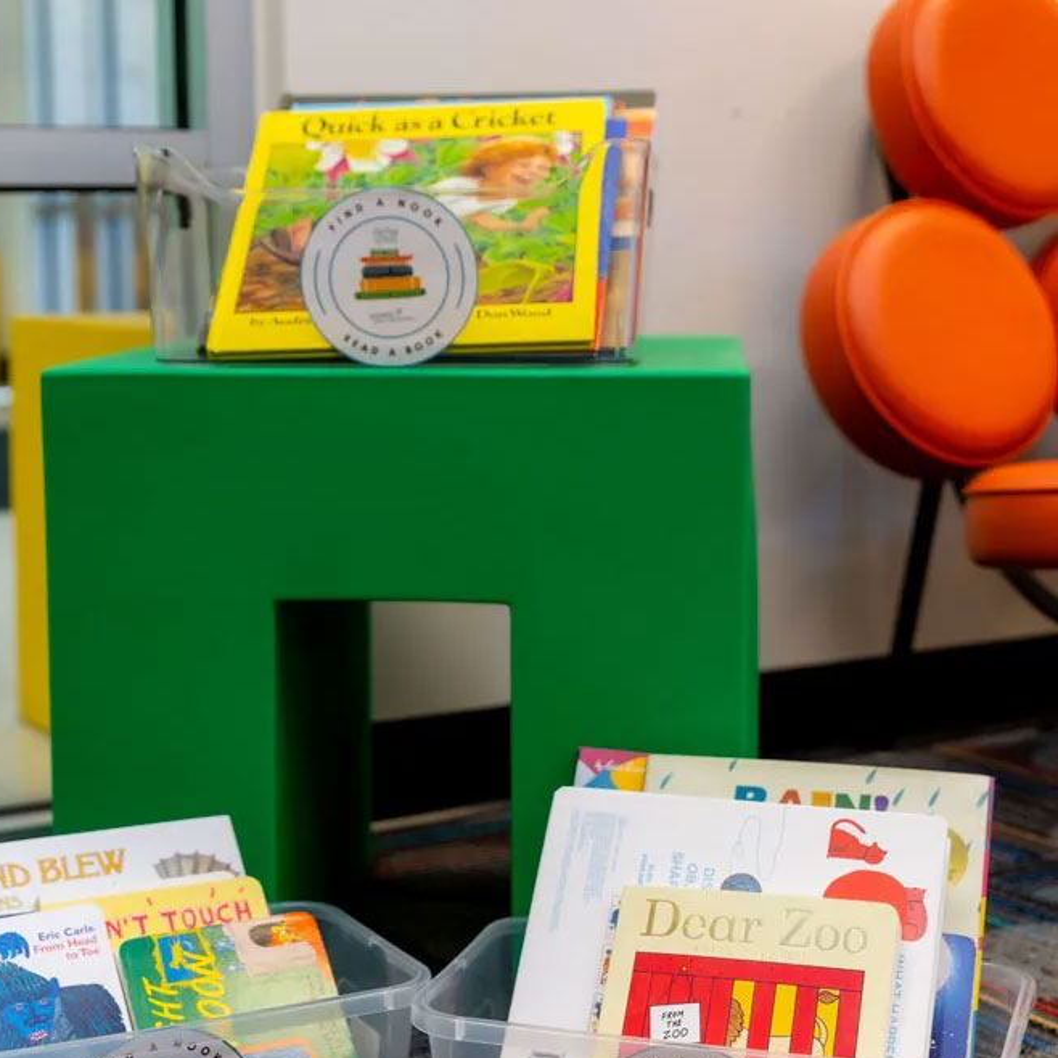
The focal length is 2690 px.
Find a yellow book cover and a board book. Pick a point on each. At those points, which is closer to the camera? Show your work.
Yellow book cover: pixel (455, 166), depth ≈ 179.8 cm
Board book: pixel (703, 862), depth ≈ 162.1 cm
Depths: 162.1 < 179.8
Closer: board book
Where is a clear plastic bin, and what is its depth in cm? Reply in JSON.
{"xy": [359, 1004], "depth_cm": 157.1}
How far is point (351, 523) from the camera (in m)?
1.751
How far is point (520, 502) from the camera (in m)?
1.729
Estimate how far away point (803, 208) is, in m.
2.457
